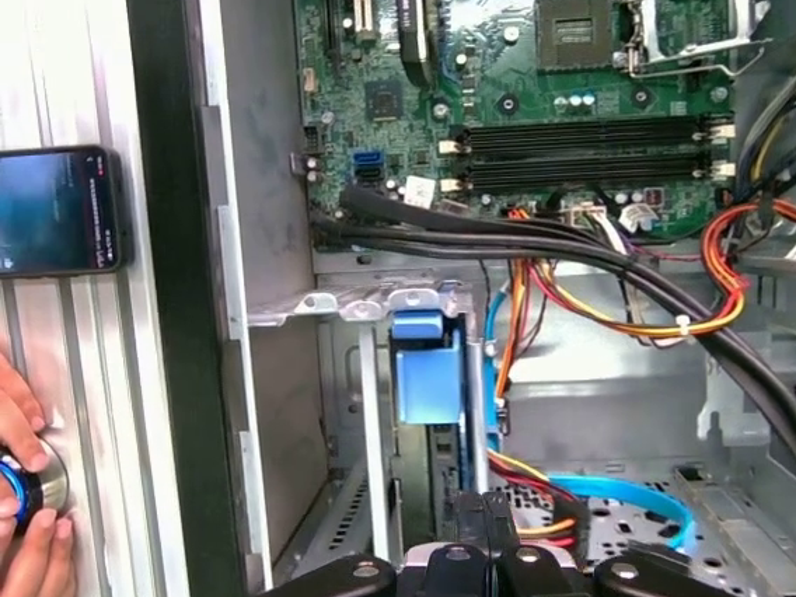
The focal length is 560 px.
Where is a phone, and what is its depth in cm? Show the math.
Pixel: (60, 192)
Edges: (58, 147), (62, 276)
Size in the image = √((62 − 58)² + (276 − 147)²) = 129 px
Actual size ≈ 8.0 cm
Distance = focal length × actual size / size in the image = 560 × 8.0 / 129 = 34.7 cm
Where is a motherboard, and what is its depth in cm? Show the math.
Pixel: (468, 80)
Edges: (302, 95), (733, 95)
Size in the image = 733 − 302 = 431 px
Actual size ≈ 24.6 cm
Distance = focal length × actual size / size in the image = 560 × 24.6 / 431 = 32.0 cm
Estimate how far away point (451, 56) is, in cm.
31.5
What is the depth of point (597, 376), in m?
0.35
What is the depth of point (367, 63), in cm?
31.9
